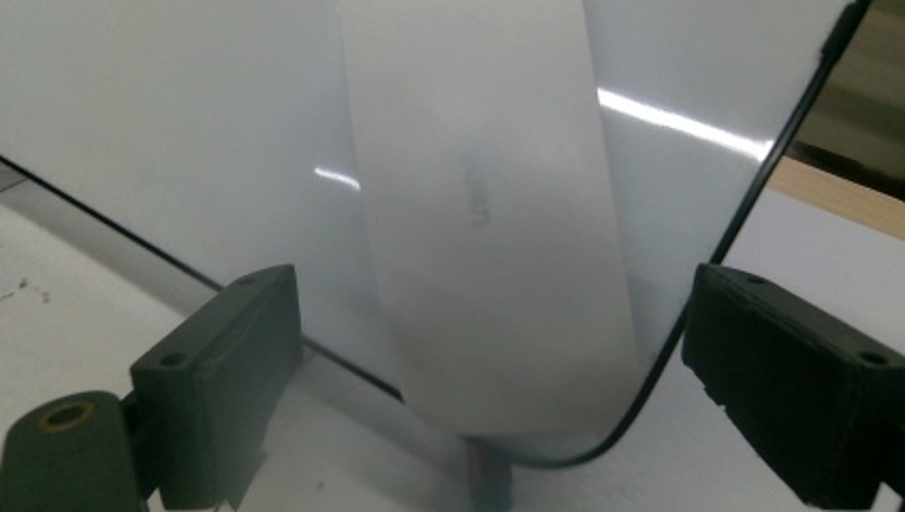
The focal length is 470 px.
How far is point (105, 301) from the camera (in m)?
0.183
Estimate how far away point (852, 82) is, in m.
1.142
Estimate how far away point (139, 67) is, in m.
0.167
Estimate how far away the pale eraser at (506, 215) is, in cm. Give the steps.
Real size ≈ 6.2 cm
Opposite edges: (370, 238), (614, 197)
Size in pixels = √((614 − 370)² + (238 − 197)²) = 247 px
Distance = focal length × real size / size in pixels = 470 × 6.2 / 247 = 11.8 cm
